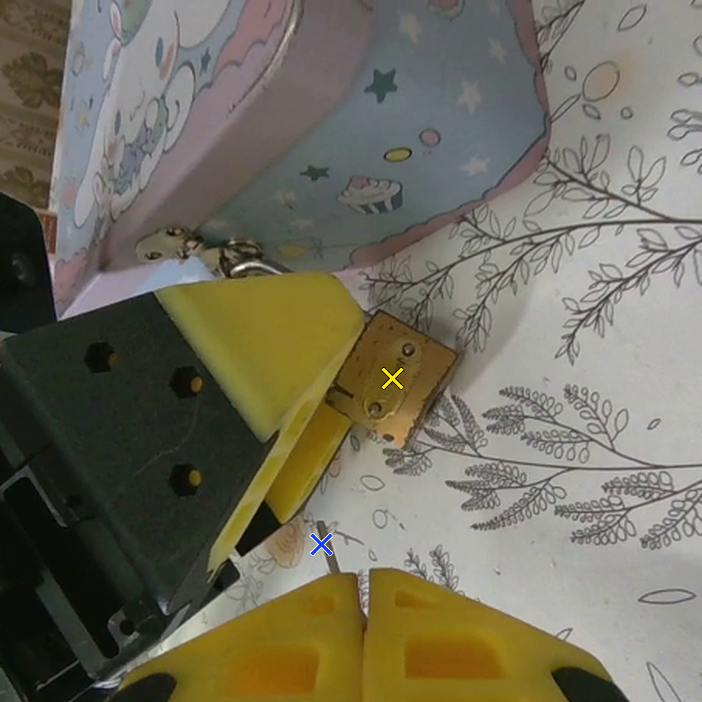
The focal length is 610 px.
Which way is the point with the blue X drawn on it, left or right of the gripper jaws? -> left
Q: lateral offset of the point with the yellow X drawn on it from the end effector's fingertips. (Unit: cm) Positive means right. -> 1.0
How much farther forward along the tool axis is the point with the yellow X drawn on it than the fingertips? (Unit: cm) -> 8.2
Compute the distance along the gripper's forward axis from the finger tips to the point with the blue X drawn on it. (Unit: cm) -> 9.2
